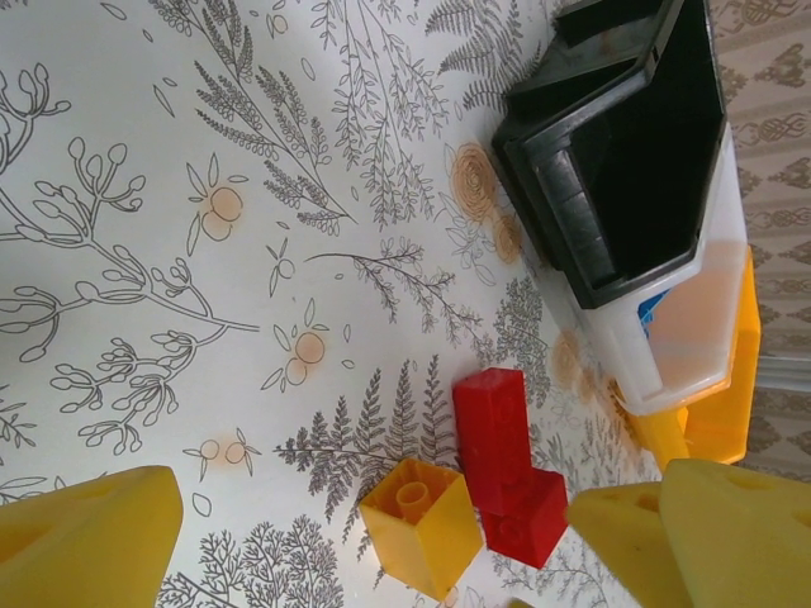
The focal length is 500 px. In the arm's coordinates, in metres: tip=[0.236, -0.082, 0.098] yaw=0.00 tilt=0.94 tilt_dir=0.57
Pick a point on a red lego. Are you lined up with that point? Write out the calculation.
Red lego: at (488, 399)
Going straight down, the gripper lands at: (203, 419)
Offset right in the image ≈ 0.121 m
Offset up in the image ≈ -0.009 m (measured in the arm's xy plane; from this camera angle, the point appears above the landing spot)
Image right, in the arm's axes = (cos(yaw), sin(yaw)) = (cos(0.00), sin(0.00)) = (1.000, 0.000)
Image up, in the arm's axes = (-sin(yaw), cos(yaw)) = (0.000, 1.000)
Move = offset right × image right + offset up × image up = 0.121 × (1.000, 0.000) + (-0.009) × (0.000, 1.000) = (0.121, -0.009) m
Target = tip + move = (0.236, -0.082) + (0.121, -0.009) = (0.357, -0.091) m
Distance to move = √(0.121² + (-0.009)²) = 0.121 m
Lined up (within 0.02 m)? 0.121 ≥ 0.02, so no
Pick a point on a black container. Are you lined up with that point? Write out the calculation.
Black container: at (606, 142)
Going straight down, the gripper lands at: (203, 419)
Offset right in the image ≈ 0.312 m
Offset up in the image ≈ 0.157 m
Image right, in the arm's axes = (cos(yaw), sin(yaw)) = (cos(0.00), sin(0.00)) = (1.000, 0.000)
Image up, in the arm's axes = (-sin(yaw), cos(yaw)) = (0.000, 1.000)
Move = offset right × image right + offset up × image up = 0.312 × (1.000, 0.000) + 0.157 × (0.000, 1.000) = (0.312, 0.157) m
Target = tip + move = (0.236, -0.082) + (0.312, 0.157) = (0.548, 0.075) m
Distance to move = √(0.312² + 0.157²) = 0.349 m
Lined up (within 0.02 m)? 0.349 ≥ 0.02, so no
